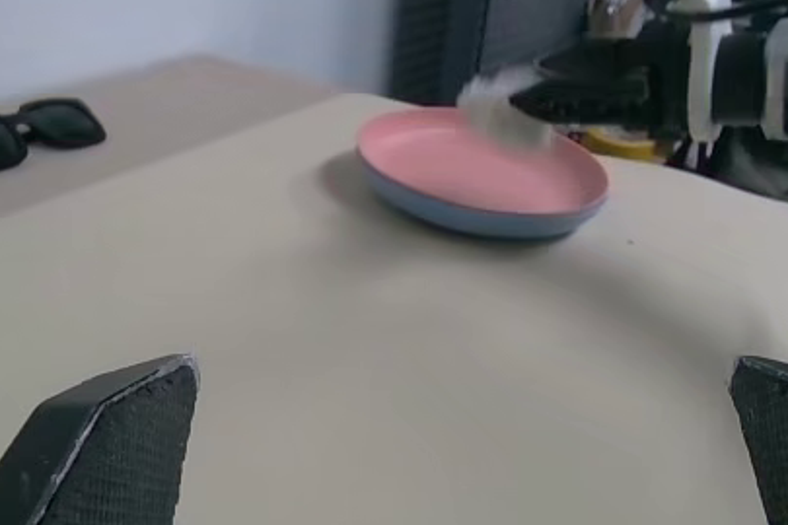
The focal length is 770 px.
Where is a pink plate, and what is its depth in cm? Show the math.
Position in the image: (520, 189)
Endpoints: (363, 134), (604, 195)
Size in the image = sqrt((604 - 363)^2 + (195 - 134)^2) = 249 px
Real size: about 18.8 cm
Distance = focal length * real size / size in the image = 770 * 18.8 / 249 = 58.1 cm
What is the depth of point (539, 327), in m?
0.416
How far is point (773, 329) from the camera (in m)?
0.450
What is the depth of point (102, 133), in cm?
59.5
